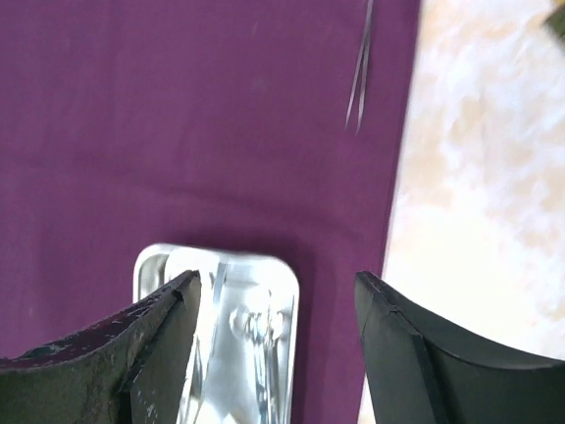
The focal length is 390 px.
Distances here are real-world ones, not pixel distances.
From pixel (468, 37), how far is pixel (87, 132)? A rough figure will do.
Answer:
39 centimeters.
Estimate depth: pixel (468, 37). A rough figure will do.
Answer:
33 centimeters.
How far off is pixel (29, 79) from whoever took this picture? A rough figure will do.
Answer:
43 centimeters.
What is the depth value of pixel (87, 132)? A rough figure will do.
Answer:
41 centimeters.
Of the two, pixel (131, 79) and pixel (541, 231), which one is farther back?
Answer:
Pixel (131, 79).
Looking at this photo, what's the depth of pixel (477, 101)? A rough figure will do.
Answer:
33 centimeters.
Check whether the distance from the camera to pixel (537, 37) exceeds 70 centimeters. Return a boolean.
Answer:
False
